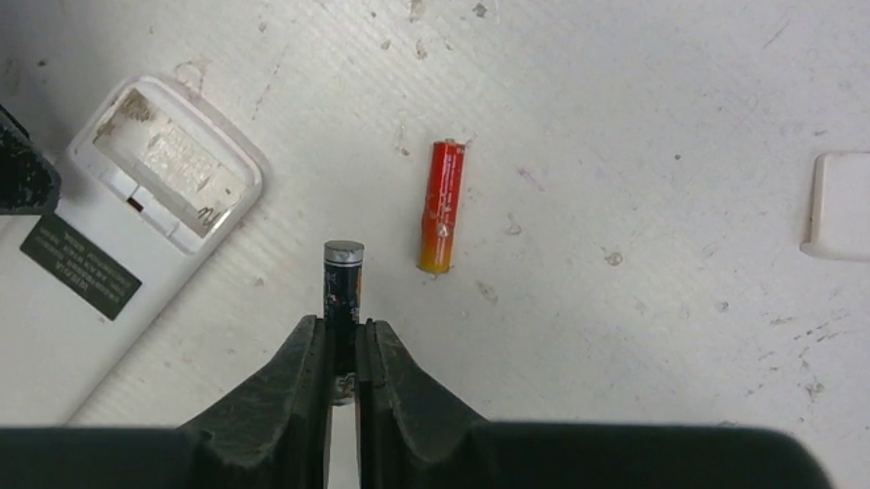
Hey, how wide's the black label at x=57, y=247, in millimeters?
16 millimeters
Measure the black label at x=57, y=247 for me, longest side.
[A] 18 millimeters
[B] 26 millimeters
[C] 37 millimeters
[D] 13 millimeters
C
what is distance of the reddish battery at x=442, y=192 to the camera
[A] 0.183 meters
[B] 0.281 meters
A
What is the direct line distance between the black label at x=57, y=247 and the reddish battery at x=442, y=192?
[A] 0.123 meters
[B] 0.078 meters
A
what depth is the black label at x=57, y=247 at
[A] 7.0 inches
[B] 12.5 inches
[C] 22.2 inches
A
